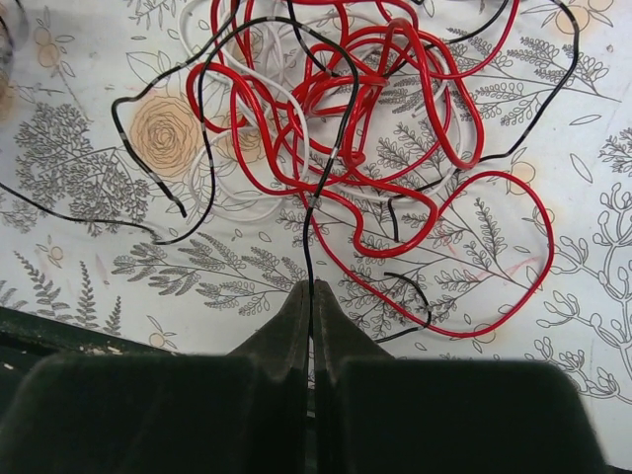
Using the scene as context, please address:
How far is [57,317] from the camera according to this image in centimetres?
21.2

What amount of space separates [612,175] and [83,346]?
0.274 m

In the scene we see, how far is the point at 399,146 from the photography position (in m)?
0.166

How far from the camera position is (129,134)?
0.191 m

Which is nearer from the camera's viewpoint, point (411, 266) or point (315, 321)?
point (315, 321)

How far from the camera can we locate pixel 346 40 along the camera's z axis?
154 mm

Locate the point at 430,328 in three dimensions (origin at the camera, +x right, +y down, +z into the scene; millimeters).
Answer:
(50, 38, 171)

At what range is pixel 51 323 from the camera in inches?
8.68

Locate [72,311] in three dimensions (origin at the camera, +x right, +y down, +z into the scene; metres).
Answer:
(-0.133, 0.038, 0.210)

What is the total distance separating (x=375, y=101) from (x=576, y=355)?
0.444 ft

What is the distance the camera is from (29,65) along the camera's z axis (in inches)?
7.82

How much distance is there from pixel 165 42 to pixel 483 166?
0.156 meters

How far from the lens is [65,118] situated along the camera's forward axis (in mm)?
198

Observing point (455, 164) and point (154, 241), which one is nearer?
point (455, 164)

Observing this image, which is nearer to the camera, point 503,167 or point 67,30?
point 503,167

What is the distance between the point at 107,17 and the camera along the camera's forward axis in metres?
0.187

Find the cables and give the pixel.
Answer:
(346, 109)

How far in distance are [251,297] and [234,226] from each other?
35 mm
